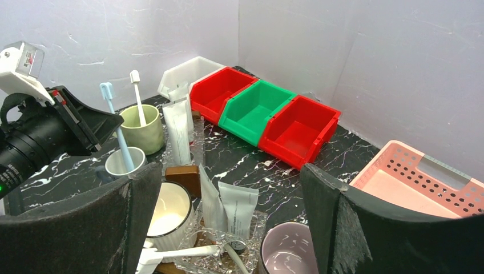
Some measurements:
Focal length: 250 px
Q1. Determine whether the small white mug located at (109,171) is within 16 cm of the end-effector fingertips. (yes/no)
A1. No.

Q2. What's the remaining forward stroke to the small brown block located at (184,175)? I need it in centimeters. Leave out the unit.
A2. 15.6

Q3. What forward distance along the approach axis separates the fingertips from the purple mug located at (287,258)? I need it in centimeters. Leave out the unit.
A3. 1.8

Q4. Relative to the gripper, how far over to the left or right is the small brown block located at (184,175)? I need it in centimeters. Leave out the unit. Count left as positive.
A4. 9.6

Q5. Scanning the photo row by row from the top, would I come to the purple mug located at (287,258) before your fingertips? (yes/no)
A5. No.

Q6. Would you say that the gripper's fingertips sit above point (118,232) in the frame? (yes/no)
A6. Yes.

